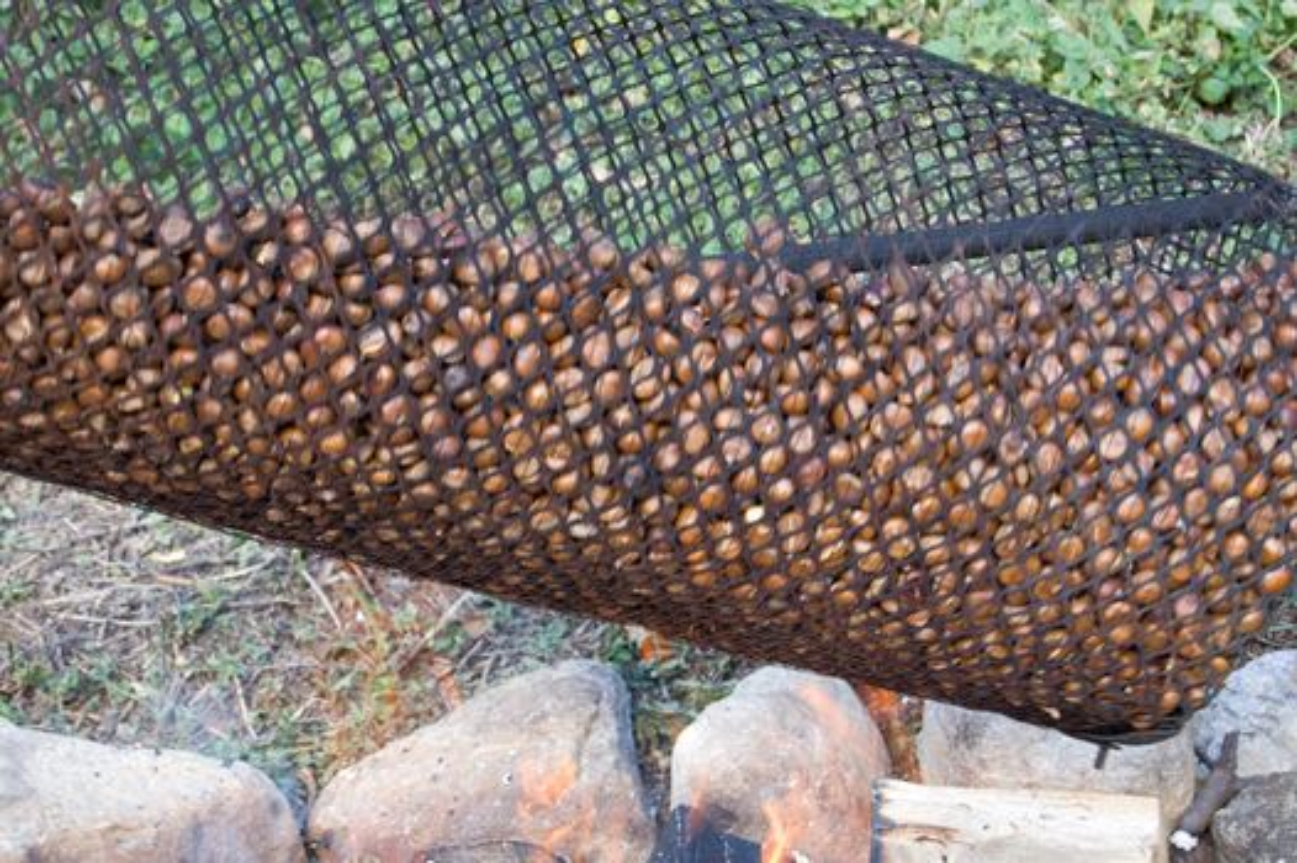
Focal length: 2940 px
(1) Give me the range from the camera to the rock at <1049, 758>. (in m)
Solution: 2.56
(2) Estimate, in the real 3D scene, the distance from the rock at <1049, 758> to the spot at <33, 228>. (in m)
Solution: 1.17
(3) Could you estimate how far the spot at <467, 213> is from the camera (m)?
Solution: 1.80
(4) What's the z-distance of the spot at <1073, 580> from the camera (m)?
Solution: 1.92
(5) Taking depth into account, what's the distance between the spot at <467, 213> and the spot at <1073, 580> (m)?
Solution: 0.47
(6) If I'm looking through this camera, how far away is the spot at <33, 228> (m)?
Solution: 1.72
